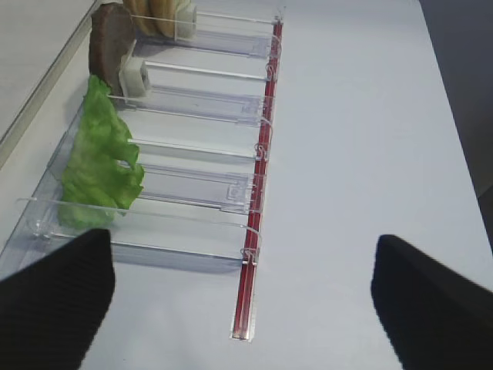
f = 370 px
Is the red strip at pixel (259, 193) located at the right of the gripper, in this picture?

Yes.

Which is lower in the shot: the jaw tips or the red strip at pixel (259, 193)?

The jaw tips are lower in the shot.

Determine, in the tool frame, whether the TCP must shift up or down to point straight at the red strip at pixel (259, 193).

Go down.

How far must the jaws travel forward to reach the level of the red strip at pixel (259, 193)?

The red strip at pixel (259, 193): 20.2 centimeters.

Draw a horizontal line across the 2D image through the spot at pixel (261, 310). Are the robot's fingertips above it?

Yes.

